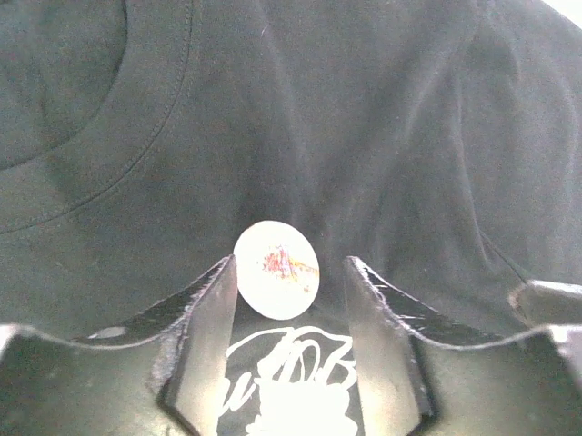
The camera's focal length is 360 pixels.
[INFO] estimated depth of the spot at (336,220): 17.7 centimeters
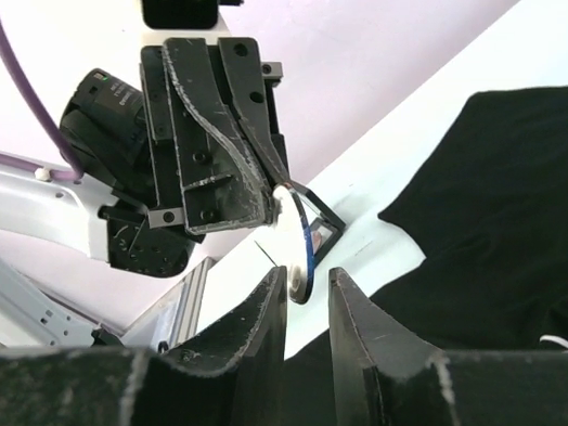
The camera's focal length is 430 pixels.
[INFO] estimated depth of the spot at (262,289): 11.7 centimeters
